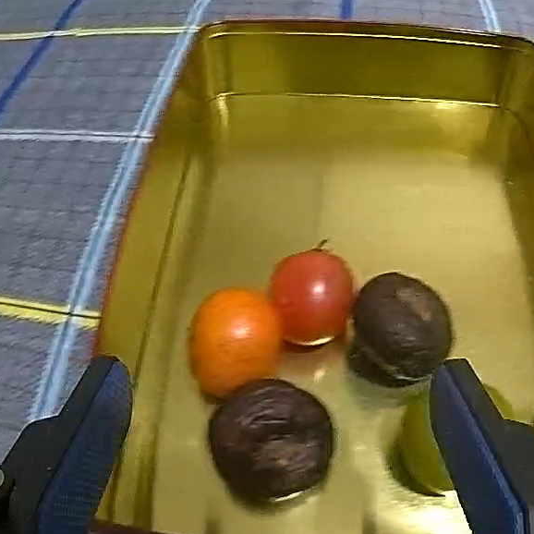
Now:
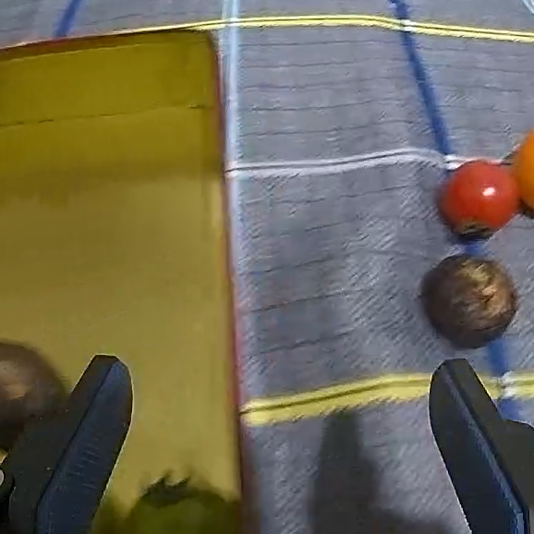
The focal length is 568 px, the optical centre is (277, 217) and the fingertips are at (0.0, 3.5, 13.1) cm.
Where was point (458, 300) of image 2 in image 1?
out of view
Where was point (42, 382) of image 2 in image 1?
[439, 312]
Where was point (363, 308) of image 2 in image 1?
out of view
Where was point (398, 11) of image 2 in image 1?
out of view
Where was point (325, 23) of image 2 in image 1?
out of view
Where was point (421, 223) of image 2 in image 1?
out of view
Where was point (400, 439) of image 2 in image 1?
out of view
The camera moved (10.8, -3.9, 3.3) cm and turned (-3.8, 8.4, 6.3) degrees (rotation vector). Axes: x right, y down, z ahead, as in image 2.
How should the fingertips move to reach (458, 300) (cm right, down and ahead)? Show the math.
Match in image 1: out of view, so can't triangulate
Estimated depth ≈ 19.2 cm
Right of the camera ≈ 6.4 cm
Down from the camera ≈ 2.9 cm
From the fingertips = (right, down, depth) - fingertips = (6.4, 2.9, 19.2) - (0.0, 3.5, 13.1) = (6.4, -0.6, 6.1) cm
Between the fingers? no
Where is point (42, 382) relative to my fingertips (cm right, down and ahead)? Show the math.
Match in image 1: (439, 312)
Lens distortion: too large to triangulate
Estimated depth ≈ 16.7 cm
Right of the camera ≈ -7.6 cm
Down from the camera ≈ 5.4 cm
From the fingertips = (right, down, depth) - fingertips = (-7.6, 5.4, 16.7) - (0.0, 3.5, 13.1) = (-7.6, 1.9, 3.6) cm
Between the fingers? no
